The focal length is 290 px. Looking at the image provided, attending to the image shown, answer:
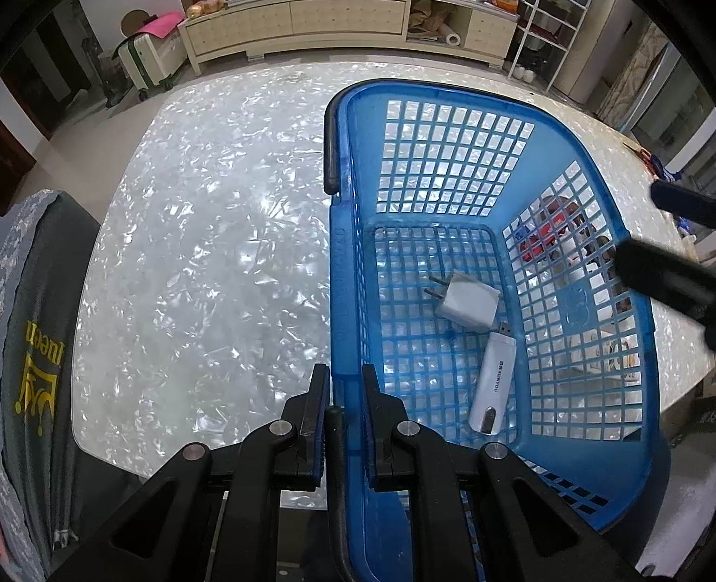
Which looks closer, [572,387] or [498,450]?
[498,450]

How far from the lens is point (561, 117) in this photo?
0.364 m

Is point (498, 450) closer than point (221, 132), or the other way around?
point (498, 450)

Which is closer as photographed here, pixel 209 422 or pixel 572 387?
pixel 572 387

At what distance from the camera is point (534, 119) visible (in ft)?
0.469

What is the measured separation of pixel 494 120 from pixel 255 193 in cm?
22.4

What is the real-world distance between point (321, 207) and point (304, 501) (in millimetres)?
256

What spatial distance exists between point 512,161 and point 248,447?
0.240 meters

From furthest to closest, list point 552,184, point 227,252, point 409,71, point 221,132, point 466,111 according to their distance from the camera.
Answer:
point 409,71, point 221,132, point 227,252, point 552,184, point 466,111

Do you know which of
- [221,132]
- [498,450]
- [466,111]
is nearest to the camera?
[498,450]

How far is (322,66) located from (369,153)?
33.5 cm

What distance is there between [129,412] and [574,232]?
0.401 metres

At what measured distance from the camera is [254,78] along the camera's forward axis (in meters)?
0.344

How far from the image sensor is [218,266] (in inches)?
9.27

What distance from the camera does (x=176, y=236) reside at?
0.244 m

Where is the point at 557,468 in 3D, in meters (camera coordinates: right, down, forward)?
(0.150, 0.129, 0.141)

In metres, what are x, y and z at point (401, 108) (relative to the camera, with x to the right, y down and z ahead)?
(0.026, -0.108, 0.143)

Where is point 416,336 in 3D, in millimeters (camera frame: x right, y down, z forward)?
(47, 36, 221)

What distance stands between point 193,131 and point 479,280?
39.7 cm

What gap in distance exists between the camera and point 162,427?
0.186m

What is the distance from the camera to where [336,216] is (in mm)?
109

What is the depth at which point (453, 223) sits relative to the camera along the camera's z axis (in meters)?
0.253

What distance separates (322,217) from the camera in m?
0.255
